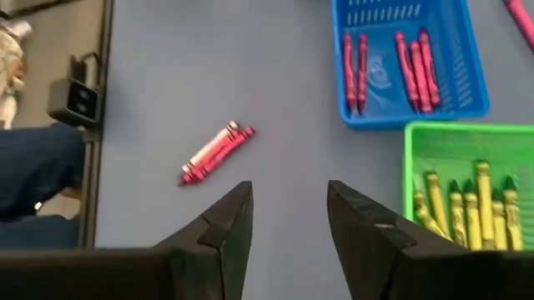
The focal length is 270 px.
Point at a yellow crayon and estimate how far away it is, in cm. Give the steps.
Position in the image: (435, 188)
Edge pixels: (431, 171), (443, 232)
Span in the image = sqrt((443 - 431)^2 + (232 - 171)^2) = 62 px
Real span ≈ 5.3 cm
Distance = focal length * real span / span in the image = 270 * 5.3 / 62 = 23.1 cm
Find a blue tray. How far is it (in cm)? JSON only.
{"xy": [377, 17], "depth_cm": 29.5}
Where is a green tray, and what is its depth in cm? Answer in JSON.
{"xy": [445, 146], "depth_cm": 23.2}
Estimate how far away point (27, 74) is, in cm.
159.7
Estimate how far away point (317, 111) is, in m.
0.294
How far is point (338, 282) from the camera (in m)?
0.245
